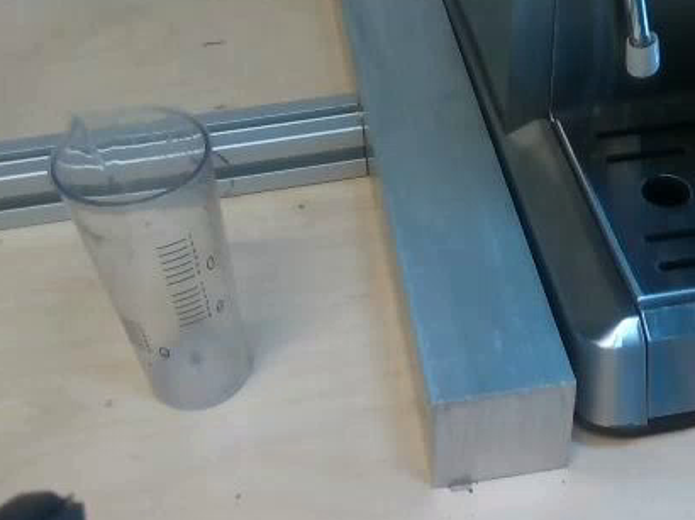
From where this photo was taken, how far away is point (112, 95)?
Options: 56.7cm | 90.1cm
56.7cm

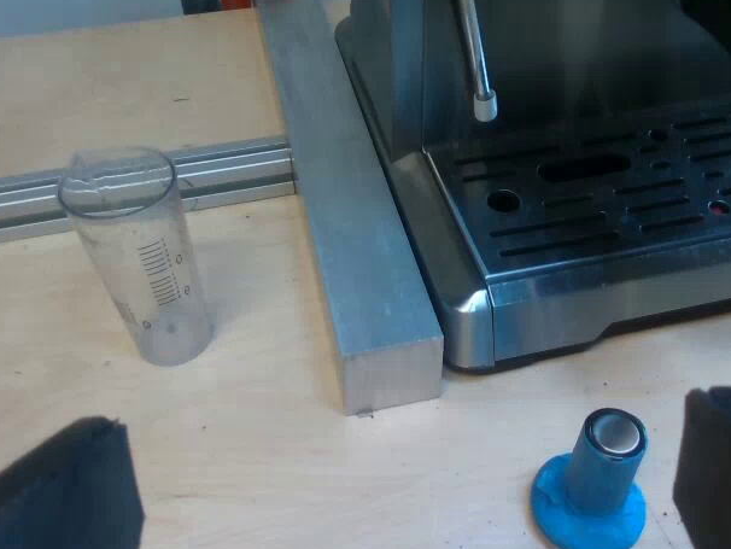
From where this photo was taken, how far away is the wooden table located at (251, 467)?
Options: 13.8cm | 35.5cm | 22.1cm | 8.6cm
35.5cm

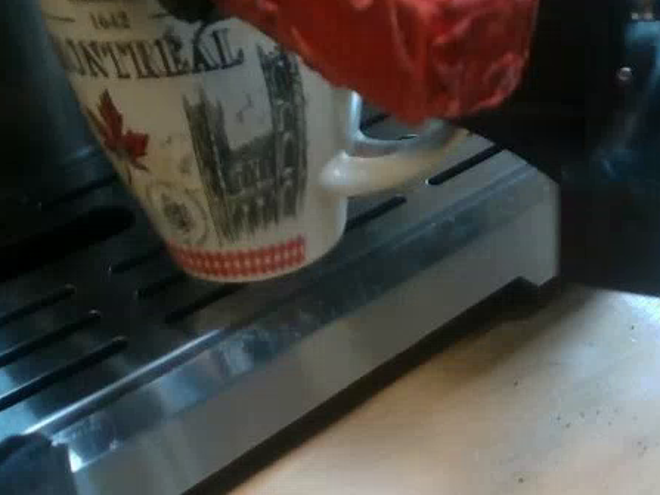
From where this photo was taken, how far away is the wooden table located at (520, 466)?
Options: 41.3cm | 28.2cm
28.2cm

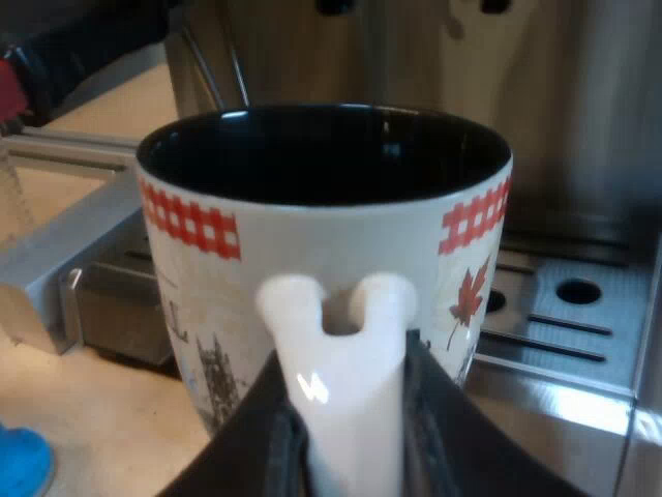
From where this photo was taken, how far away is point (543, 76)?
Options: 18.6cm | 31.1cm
31.1cm

